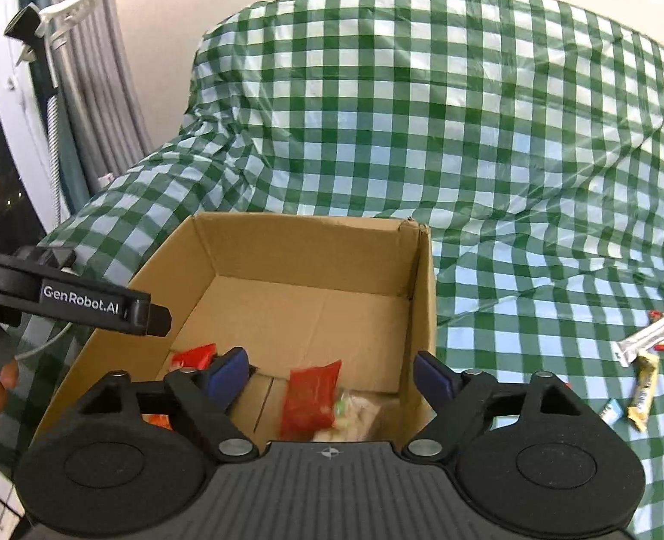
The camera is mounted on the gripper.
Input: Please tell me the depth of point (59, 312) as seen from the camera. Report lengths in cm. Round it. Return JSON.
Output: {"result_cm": 11}
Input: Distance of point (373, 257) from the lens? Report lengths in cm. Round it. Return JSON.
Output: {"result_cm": 34}
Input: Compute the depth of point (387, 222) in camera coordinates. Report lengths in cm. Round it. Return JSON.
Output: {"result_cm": 32}
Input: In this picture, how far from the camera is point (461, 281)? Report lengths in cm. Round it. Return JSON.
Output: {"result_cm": 41}
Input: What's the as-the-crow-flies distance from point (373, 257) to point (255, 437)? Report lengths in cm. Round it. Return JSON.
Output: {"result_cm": 22}
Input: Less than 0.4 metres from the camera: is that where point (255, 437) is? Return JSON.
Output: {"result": true}
